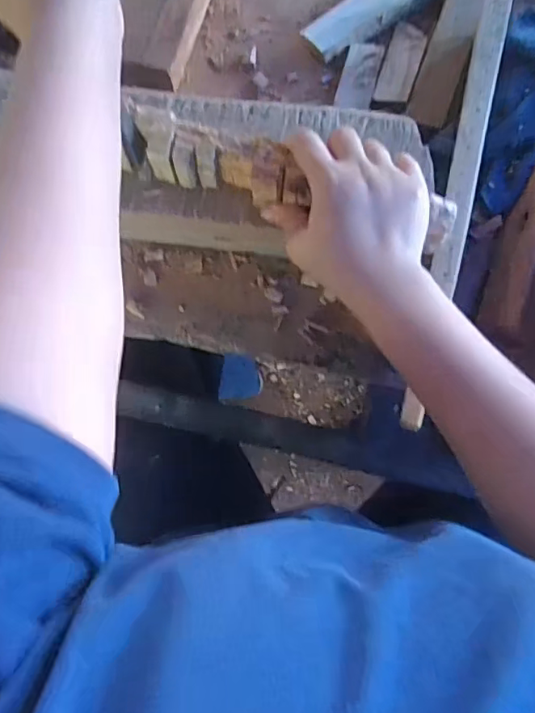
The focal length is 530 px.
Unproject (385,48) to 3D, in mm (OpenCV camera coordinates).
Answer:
(117, -307, 531)

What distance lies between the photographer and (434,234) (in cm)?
38.2

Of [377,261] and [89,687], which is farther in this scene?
[377,261]

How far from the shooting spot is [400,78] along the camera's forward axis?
1.704 feet

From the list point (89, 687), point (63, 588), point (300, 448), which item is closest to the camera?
point (89, 687)

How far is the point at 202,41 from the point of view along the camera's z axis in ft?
1.83

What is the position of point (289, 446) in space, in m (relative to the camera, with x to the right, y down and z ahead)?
(0.021, 0.086, 0.510)

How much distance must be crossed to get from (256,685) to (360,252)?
0.849 ft

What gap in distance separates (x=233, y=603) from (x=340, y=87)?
49.9 centimetres

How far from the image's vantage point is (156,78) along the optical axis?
0.52m

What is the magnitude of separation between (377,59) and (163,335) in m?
0.35

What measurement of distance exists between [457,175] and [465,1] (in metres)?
0.21

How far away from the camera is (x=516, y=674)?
0.17 m

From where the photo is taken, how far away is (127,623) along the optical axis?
16.8 centimetres

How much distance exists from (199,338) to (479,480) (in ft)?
0.92

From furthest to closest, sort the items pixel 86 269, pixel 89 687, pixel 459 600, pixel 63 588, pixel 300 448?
pixel 300 448 → pixel 86 269 → pixel 459 600 → pixel 63 588 → pixel 89 687

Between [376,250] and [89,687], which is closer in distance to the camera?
[89,687]

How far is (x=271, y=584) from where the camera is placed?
0.20m

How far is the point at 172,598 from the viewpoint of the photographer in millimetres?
179

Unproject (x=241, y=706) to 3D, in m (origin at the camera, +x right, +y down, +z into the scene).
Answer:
(-0.008, 0.102, 0.155)

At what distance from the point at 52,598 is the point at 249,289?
1.215 ft

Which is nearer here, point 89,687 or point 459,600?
point 89,687

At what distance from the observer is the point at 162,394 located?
515 mm
